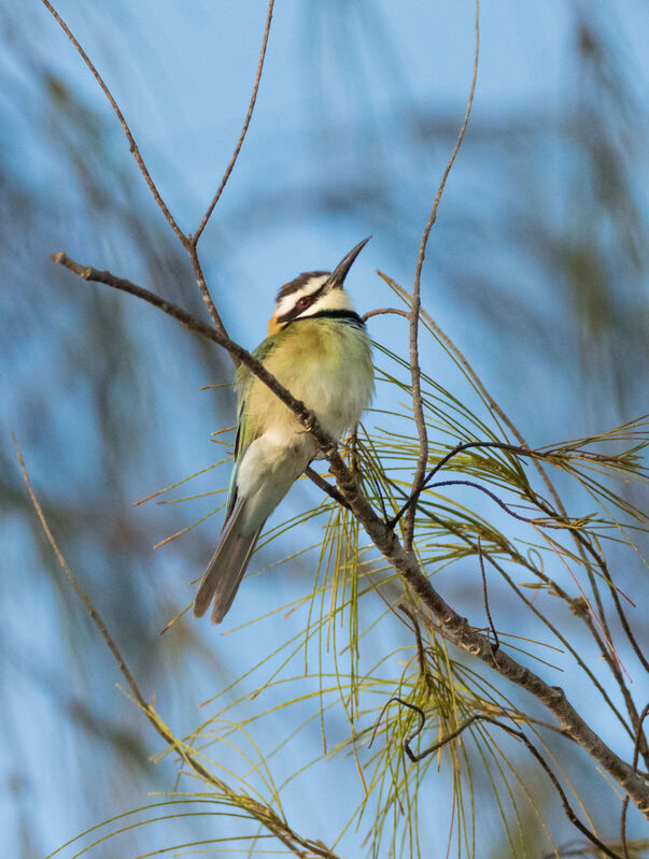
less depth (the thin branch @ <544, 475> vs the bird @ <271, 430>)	thin branch
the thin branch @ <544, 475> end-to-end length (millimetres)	209
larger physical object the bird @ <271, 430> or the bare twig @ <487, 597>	bird
